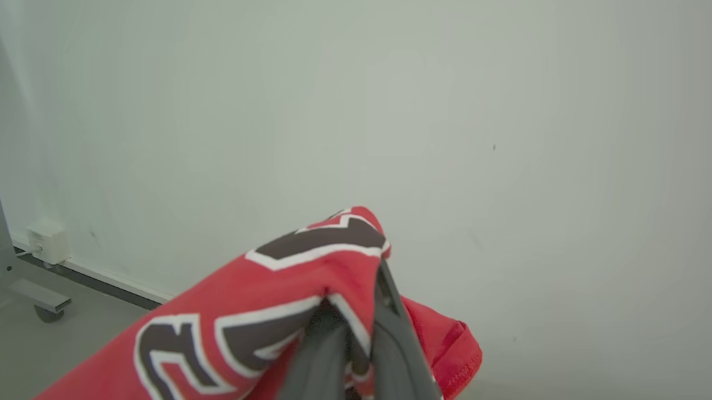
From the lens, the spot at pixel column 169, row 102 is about 0.680 metres away.
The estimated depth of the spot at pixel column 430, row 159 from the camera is 0.557 metres.
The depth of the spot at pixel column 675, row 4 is 0.413 metres.
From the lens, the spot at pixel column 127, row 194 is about 0.779 metres away.
